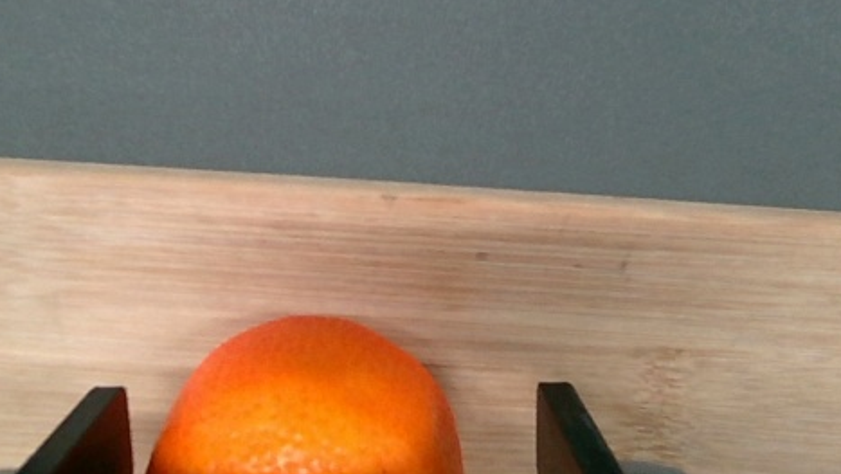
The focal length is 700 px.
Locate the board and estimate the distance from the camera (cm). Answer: (339, 265), 18 cm
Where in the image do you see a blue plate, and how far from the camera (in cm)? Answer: not visible
